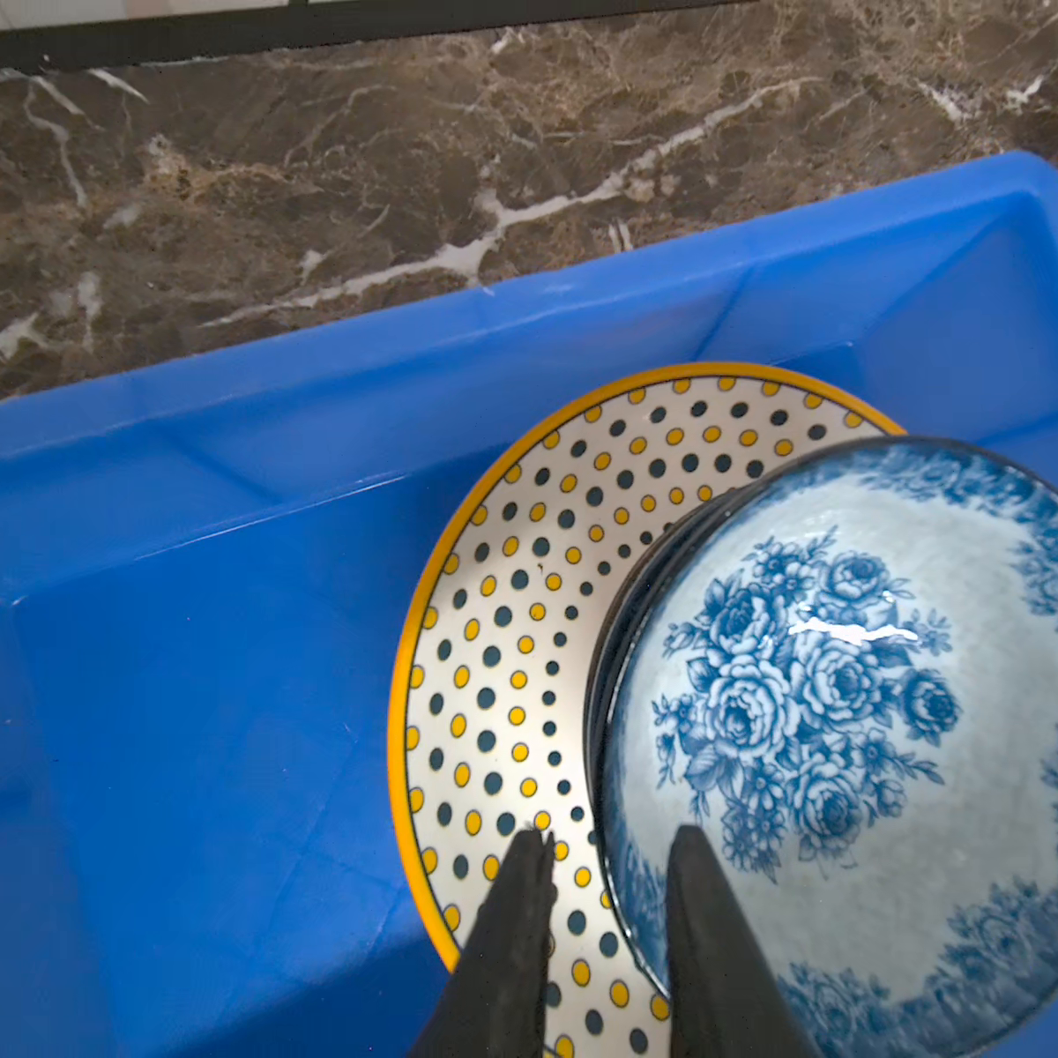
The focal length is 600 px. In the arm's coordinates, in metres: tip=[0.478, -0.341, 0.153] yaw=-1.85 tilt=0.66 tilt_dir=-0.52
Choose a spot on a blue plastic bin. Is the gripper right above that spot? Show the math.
Blue plastic bin: pixel (133, 642)
Spot straight below the gripper: (590, 850)
Offset right in the picture ≈ -0.136 m
Offset up in the picture ≈ 0.035 m
Picture right, in the arm's axes = (cos(yaw), sin(yaw)) = (cos(-1.85), sin(-1.85)) = (-0.276, -0.961)
Picture up, in the arm's axes = (-sin(yaw), cos(yaw)) = (0.961, -0.276)
Move = offset right × picture right + offset up × picture up = -0.136 × (-0.276, -0.961) + 0.035 × (0.961, -0.276) = (0.071, 0.121) m
Target = tip + move = (0.478, -0.341) + (0.071, 0.121) = (0.549, -0.220) m
Length of the move = √(0.071² + 0.121²) = 0.140 m
Lined up (within 0.02 m)? 0.140 ≥ 0.02, so no
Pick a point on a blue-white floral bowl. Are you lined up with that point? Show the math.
Blue-white floral bowl: pixel (868, 696)
Spot straight below the gripper: (590, 850)
Offset right in the picture ≈ 0.082 m
Offset up in the picture ≈ 0.019 m
Picture right, in the arm's axes = (cos(yaw), sin(yaw)) = (cos(-1.85), sin(-1.85)) = (-0.276, -0.961)
Picture up, in the arm's axes = (-sin(yaw), cos(yaw)) = (0.961, -0.276)
Move = offset right × picture right + offset up × picture up = 0.082 × (-0.276, -0.961) + 0.019 × (0.961, -0.276) = (-0.004, -0.084) m
Target = tip + move = (0.478, -0.341) + (-0.004, -0.084) = (0.474, -0.425) m
Length of the move = √((-0.004)² + (-0.084)²) = 0.084 m
Lined up (within 0.02 m)? 0.084 ≥ 0.02, so no
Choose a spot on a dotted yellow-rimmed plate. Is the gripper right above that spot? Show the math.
Dotted yellow-rimmed plate: pixel (508, 594)
Spot straight below the gripper: (590, 850)
Offset right in the picture ≈ -0.013 m
Offset up in the picture ≈ 0.047 m
Picture right, in the arm's axes = (cos(yaw), sin(yaw)) = (cos(-1.85), sin(-1.85)) = (-0.276, -0.961)
Picture up, in the arm's axes = (-sin(yaw), cos(yaw)) = (0.961, -0.276)
Move = offset right × picture right + offset up × picture up = -0.013 × (-0.276, -0.961) + 0.047 × (0.961, -0.276) = (0.049, 0.000) m
Target = tip + move = (0.478, -0.341) + (0.049, 0.000) = (0.527, -0.341) m
Length of the move = √(0.049² + 0.000²) = 0.049 m
Lined up (within 0.02 m)? 0.049 ≥ 0.02, so no
